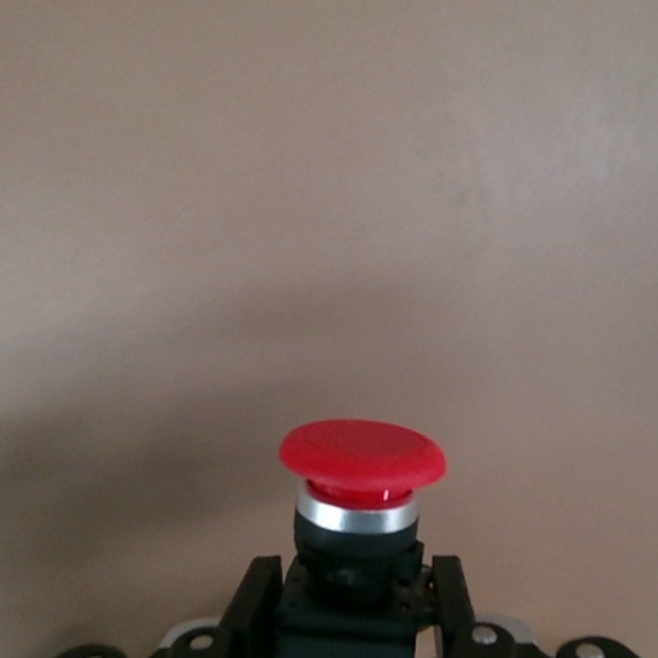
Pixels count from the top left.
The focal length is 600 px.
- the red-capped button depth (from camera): 133 millimeters
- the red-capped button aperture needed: 38 millimeters
